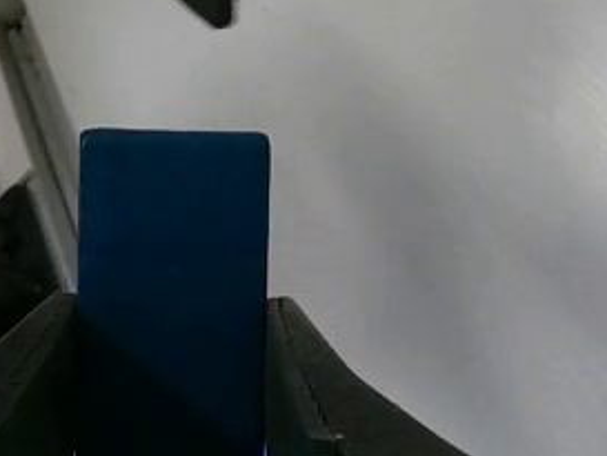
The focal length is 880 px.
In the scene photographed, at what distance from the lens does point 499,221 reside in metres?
0.44

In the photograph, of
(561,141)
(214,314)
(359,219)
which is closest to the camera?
(214,314)

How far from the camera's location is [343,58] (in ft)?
1.69

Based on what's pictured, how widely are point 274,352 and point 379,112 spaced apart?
387mm

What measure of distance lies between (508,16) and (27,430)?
0.41 metres

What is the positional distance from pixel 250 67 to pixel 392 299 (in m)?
0.18

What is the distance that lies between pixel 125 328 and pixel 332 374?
4.2 cm

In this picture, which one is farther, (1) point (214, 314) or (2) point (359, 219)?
(2) point (359, 219)

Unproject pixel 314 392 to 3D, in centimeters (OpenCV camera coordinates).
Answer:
(0.1, 1.8, 10.0)

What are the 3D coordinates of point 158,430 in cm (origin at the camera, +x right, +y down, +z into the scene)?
(-2.3, 3.2, 13.6)

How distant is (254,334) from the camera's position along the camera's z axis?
137 mm

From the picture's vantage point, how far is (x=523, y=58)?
45.1 cm

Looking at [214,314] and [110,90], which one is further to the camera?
[110,90]

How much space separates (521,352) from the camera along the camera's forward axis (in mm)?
419

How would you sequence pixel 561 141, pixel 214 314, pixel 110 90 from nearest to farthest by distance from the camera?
1. pixel 214 314
2. pixel 561 141
3. pixel 110 90

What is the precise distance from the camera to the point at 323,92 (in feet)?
1.69

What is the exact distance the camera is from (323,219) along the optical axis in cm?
49.6

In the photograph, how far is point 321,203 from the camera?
499mm

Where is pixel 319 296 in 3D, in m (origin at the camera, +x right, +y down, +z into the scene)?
(0.007, 0.038, 0.487)

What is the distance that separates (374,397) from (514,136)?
1.195 feet

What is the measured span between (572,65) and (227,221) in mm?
341

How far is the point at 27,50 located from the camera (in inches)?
27.67

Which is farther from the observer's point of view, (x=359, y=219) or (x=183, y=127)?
(x=183, y=127)
